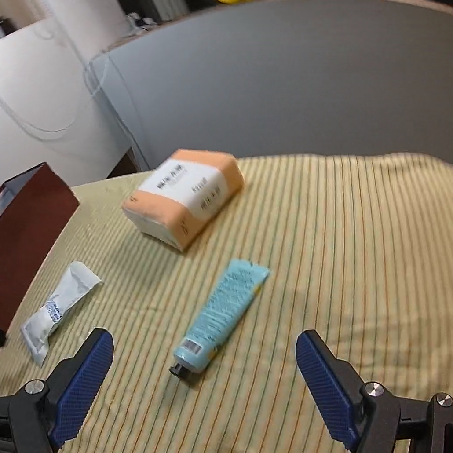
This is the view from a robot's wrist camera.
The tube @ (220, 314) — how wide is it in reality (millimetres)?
approximately 30 mm
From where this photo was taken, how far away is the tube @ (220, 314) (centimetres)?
approximately 20.3 cm
